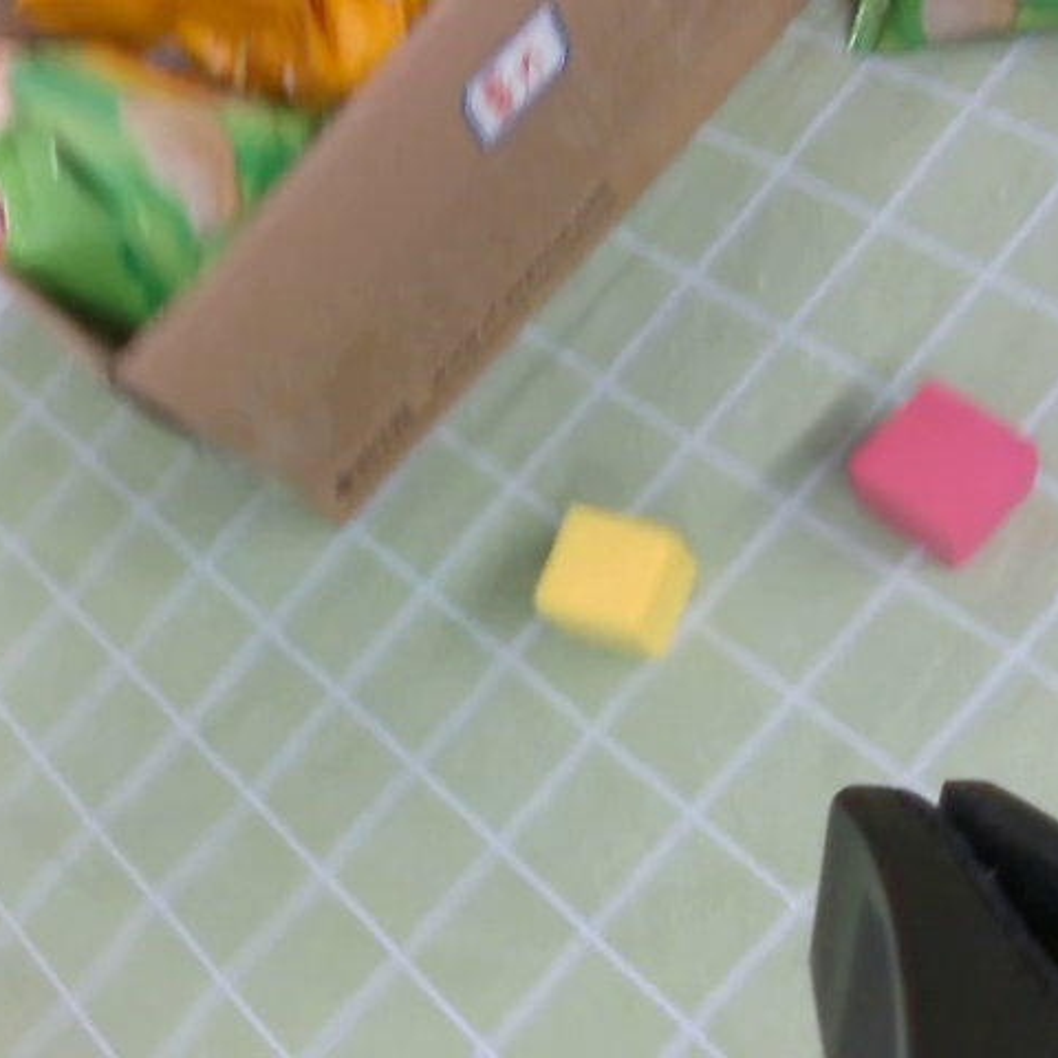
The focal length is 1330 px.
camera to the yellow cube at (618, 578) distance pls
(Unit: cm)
41.5 centimeters

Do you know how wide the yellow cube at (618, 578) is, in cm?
4.9 centimeters

